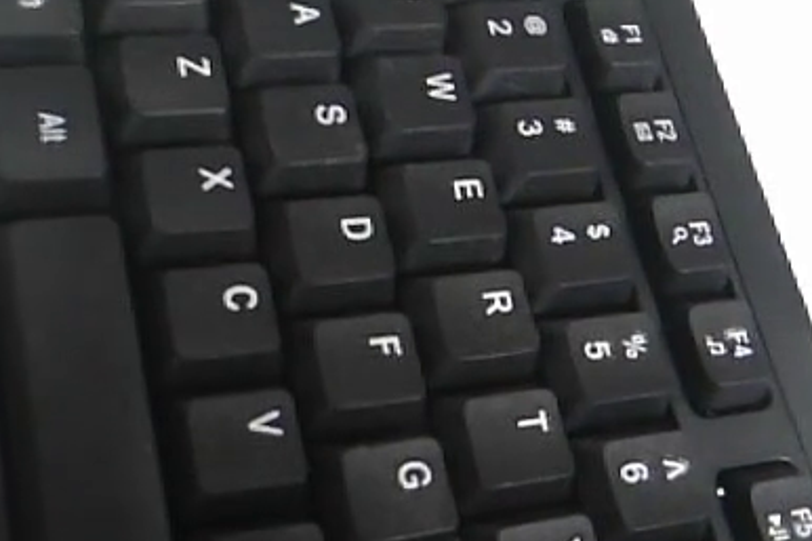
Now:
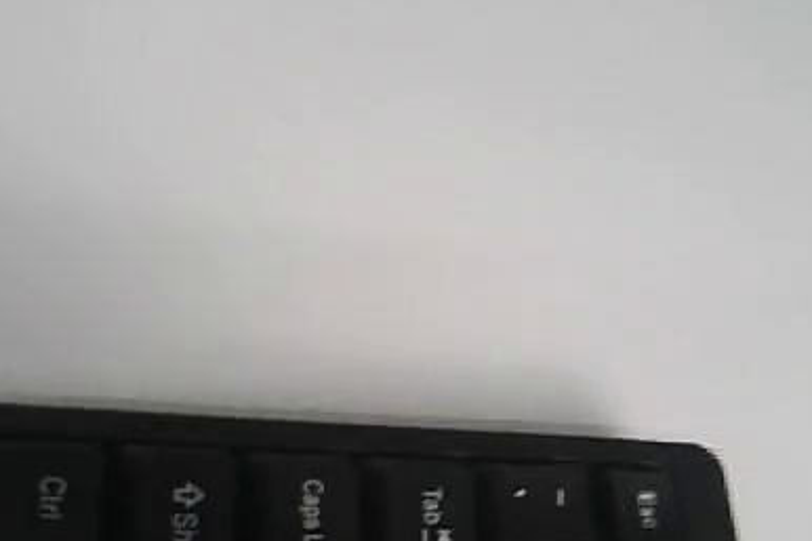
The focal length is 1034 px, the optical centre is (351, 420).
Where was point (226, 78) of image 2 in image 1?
out of view
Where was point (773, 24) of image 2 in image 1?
out of view
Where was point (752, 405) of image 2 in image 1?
out of view
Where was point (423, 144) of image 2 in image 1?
out of view
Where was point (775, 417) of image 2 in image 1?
out of view
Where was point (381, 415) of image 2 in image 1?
out of view
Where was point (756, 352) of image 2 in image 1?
out of view
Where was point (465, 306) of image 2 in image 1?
out of view
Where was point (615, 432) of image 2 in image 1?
out of view
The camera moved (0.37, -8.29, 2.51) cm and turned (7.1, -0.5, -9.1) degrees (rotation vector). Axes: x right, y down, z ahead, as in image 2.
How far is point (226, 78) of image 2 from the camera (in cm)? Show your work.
In image 1: out of view, so can't triangulate
Depth: about 20.0 cm
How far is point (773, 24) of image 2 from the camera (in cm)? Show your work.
In image 1: out of view, so can't triangulate
Depth: about 25.8 cm
